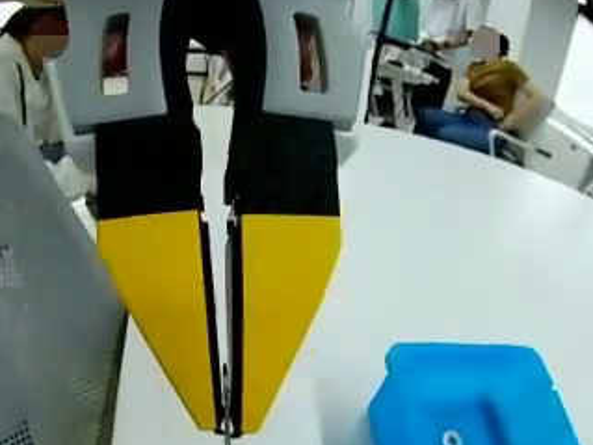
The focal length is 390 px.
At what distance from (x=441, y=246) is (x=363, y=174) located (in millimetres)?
159

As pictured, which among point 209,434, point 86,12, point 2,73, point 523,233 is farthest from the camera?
point 2,73

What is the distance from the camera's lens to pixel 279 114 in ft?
0.270

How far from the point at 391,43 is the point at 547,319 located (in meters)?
1.684

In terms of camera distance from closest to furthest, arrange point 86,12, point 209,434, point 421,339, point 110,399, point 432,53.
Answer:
point 86,12 → point 209,434 → point 110,399 → point 421,339 → point 432,53

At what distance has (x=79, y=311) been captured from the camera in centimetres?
21.8

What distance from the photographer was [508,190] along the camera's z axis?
652 millimetres

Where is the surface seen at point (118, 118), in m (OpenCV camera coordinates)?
(-0.036, -0.024, 0.076)

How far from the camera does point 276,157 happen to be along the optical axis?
0.263ft

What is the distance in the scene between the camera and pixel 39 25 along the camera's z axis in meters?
0.654

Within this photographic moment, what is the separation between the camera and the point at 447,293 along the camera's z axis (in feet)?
1.108

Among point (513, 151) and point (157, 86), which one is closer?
point (157, 86)

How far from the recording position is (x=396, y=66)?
2033mm

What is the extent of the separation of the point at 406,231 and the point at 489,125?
1.889 m

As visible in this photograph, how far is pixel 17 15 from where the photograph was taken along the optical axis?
643mm

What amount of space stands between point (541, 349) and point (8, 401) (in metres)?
0.421

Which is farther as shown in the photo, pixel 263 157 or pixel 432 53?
pixel 432 53

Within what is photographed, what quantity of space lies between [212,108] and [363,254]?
43.1cm

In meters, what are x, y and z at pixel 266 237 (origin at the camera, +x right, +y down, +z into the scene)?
(-0.006, 0.003, 0.076)

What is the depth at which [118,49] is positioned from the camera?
0.084 meters

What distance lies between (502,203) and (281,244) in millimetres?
611

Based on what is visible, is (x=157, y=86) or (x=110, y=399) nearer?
(x=157, y=86)

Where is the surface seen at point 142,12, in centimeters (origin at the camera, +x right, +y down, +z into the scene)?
(-3.3, -5.3, 8.1)
